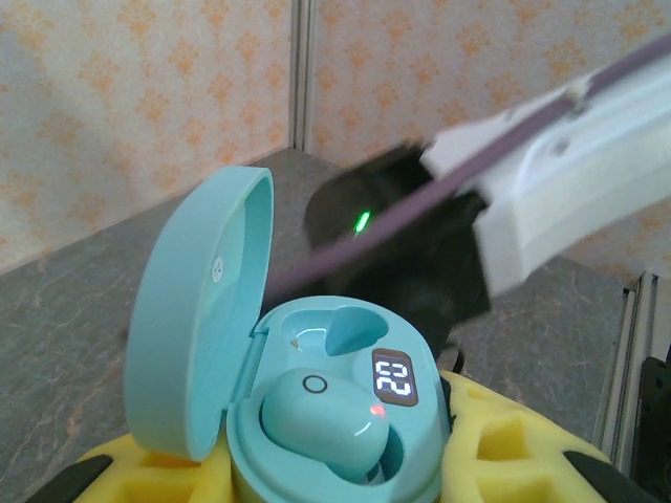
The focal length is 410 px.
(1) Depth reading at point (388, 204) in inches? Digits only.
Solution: 6.6
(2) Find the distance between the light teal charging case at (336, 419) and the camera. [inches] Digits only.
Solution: 2.4
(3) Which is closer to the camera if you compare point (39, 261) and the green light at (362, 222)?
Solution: green light at (362, 222)
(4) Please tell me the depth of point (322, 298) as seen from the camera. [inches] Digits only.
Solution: 4.0
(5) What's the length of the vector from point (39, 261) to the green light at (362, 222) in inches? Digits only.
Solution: 23.2
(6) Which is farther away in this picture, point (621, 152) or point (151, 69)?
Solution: point (151, 69)
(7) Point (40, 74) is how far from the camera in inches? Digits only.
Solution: 20.0
